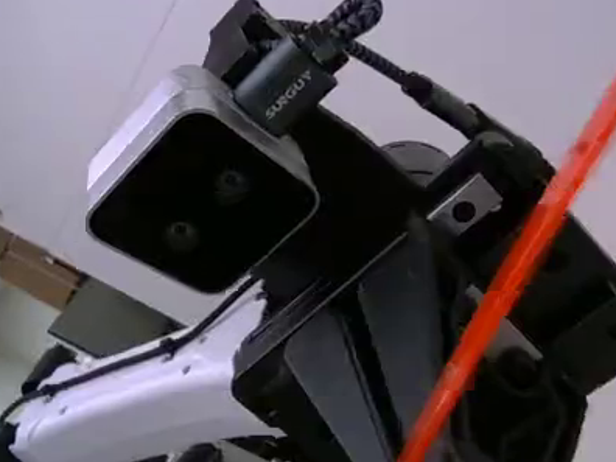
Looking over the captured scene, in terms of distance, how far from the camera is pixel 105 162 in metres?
0.145

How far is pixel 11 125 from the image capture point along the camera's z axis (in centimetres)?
83.8

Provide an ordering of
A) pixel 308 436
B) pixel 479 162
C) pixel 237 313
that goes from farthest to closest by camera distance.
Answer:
pixel 237 313
pixel 308 436
pixel 479 162

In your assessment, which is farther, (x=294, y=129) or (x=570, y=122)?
(x=570, y=122)

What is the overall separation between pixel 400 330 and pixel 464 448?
4.9 cm

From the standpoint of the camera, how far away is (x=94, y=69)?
2.663 ft

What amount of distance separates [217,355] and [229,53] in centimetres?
19.3

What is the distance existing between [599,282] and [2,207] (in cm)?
88.6

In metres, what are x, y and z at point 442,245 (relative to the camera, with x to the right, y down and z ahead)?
(0.032, 0.003, 0.142)

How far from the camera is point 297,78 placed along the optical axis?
0.448 feet

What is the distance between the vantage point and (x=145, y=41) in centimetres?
79.9

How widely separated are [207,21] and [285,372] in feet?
2.325

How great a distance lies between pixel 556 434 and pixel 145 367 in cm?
25.8

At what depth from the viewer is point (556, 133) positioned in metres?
0.831

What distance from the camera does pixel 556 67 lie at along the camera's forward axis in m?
0.805

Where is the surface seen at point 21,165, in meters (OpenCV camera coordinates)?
(-0.397, -0.090, 0.856)

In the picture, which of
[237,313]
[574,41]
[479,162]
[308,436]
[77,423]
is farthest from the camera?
[574,41]

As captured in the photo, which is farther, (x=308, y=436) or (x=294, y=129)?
(x=308, y=436)

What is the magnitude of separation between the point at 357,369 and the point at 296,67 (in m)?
0.068

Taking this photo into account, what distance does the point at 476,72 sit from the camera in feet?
2.652

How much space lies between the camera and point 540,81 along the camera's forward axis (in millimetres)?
811

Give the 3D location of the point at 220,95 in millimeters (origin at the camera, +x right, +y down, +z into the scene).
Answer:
(-19, -30, 137)

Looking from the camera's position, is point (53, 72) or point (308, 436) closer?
point (308, 436)
